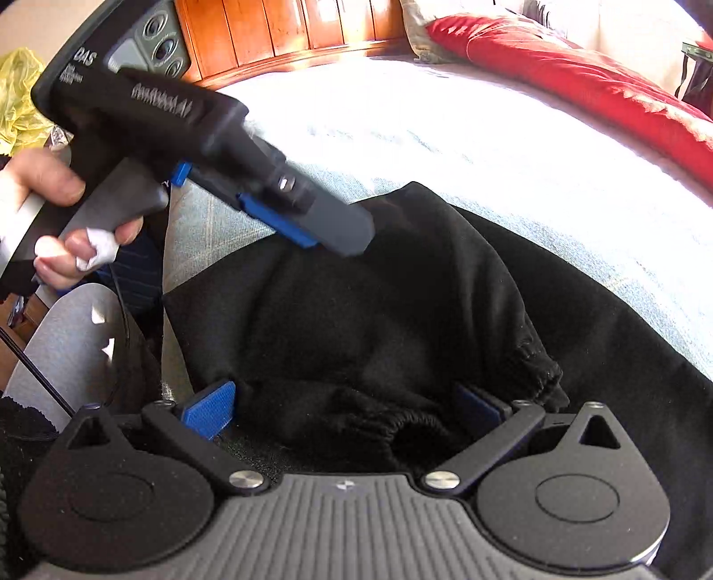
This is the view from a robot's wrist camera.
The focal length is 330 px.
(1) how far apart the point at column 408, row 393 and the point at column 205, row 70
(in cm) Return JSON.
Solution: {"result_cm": 113.3}
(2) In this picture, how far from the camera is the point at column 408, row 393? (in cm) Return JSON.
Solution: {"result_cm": 14.6}
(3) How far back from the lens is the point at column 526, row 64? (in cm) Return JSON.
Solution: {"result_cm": 55.2}
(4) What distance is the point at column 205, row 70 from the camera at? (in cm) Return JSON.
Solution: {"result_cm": 79.4}
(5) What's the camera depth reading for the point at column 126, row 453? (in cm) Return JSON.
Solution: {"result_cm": 5.8}
